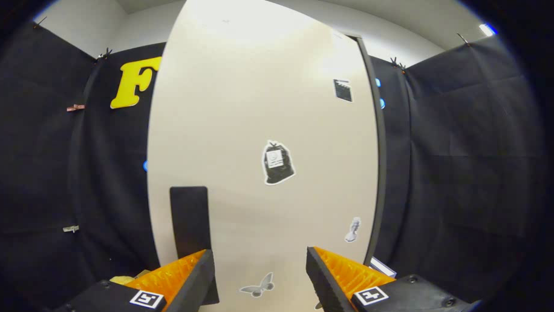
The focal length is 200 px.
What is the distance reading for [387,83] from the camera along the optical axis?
0.961 m

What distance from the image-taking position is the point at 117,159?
664mm

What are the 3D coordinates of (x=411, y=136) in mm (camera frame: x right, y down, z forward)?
(788, -142, 962)

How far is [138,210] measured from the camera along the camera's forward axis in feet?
2.176

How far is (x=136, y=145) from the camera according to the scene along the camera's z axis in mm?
687

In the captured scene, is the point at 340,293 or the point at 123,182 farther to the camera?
the point at 123,182

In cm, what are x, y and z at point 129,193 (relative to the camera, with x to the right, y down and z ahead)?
(-62.7, 17.6, 66.4)

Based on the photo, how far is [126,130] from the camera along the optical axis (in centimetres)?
68.1

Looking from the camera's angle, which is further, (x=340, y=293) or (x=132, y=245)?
(x=132, y=245)

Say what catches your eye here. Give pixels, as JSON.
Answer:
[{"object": "white shoe cabinet door", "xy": [255, 142]}, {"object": "dark flat handle", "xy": [189, 226]}]

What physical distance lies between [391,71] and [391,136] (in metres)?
0.488

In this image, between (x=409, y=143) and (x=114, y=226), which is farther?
(x=409, y=143)

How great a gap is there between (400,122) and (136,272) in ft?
5.438

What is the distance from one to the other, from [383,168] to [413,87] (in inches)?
40.44

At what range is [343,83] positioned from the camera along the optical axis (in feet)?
0.996

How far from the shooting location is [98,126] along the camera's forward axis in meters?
0.648

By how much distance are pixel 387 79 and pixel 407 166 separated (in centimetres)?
58.3

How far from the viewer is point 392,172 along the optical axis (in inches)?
36.51
